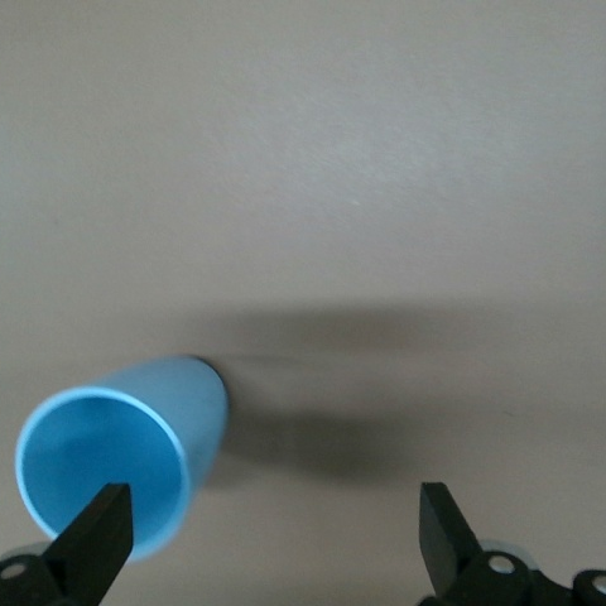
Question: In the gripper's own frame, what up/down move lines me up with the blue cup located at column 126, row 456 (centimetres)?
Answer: It's 3.0 centimetres down.

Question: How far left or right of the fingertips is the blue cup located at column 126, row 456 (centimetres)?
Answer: Should be 9.2 centimetres to the left.

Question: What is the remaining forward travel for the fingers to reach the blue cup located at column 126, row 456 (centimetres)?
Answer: 10.7 centimetres forward.

